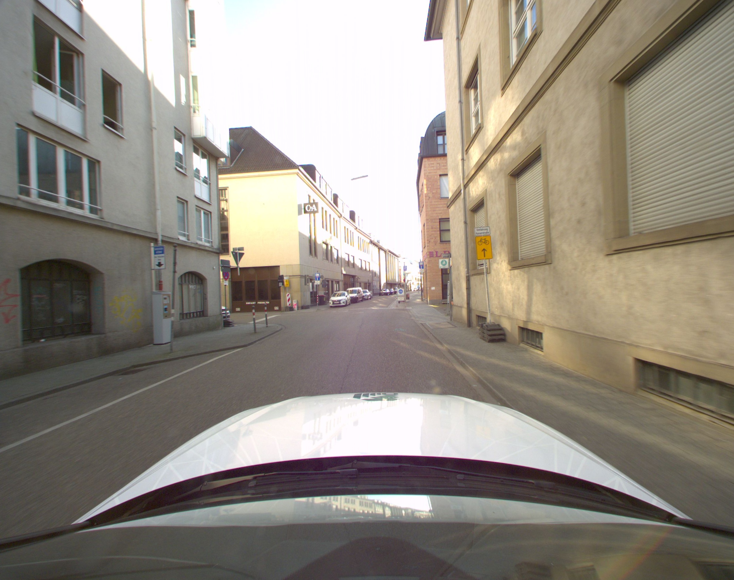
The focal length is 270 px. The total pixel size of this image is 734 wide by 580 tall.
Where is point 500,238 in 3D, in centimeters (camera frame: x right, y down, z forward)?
(331, -128, 708)

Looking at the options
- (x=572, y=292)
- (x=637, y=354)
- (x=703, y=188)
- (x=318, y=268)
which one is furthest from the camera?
(x=318, y=268)

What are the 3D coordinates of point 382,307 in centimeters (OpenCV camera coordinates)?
(83, 159, 2288)

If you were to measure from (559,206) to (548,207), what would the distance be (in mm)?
285

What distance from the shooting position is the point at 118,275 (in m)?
7.85

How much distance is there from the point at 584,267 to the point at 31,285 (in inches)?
439

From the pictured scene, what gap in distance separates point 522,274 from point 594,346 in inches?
92.4

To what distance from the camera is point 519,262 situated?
20.1 feet

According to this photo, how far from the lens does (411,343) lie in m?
7.65

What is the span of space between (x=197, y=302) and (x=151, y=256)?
3.34 metres

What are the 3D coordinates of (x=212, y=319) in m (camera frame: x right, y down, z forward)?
(-7.05, 1.35, 12.14)

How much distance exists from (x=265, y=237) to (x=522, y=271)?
22936 millimetres

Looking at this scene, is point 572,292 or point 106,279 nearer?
point 572,292

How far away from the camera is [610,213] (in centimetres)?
367

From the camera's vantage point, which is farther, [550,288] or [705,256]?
[550,288]

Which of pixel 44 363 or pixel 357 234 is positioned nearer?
pixel 44 363

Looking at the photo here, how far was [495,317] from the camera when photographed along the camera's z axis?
297 inches

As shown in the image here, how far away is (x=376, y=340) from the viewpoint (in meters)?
8.15

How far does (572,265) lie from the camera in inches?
176

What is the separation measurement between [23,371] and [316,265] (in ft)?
76.9

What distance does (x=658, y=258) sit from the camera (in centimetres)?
308

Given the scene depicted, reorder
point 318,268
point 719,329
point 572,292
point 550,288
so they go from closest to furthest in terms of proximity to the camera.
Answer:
point 719,329 → point 572,292 → point 550,288 → point 318,268

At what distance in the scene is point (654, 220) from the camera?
129 inches
